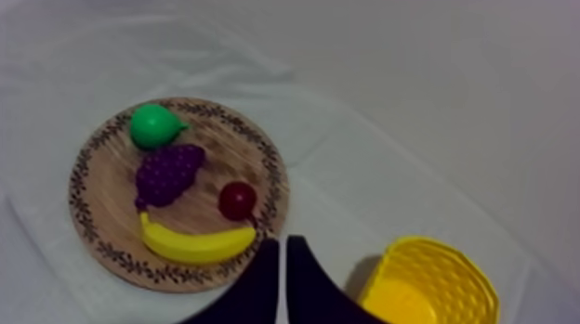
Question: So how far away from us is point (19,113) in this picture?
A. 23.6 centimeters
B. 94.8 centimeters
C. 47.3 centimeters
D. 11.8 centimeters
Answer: C

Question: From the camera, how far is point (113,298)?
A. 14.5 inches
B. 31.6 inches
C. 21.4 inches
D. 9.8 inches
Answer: A

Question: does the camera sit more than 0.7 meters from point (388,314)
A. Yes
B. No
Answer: B

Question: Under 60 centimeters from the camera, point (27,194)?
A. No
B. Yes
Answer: B

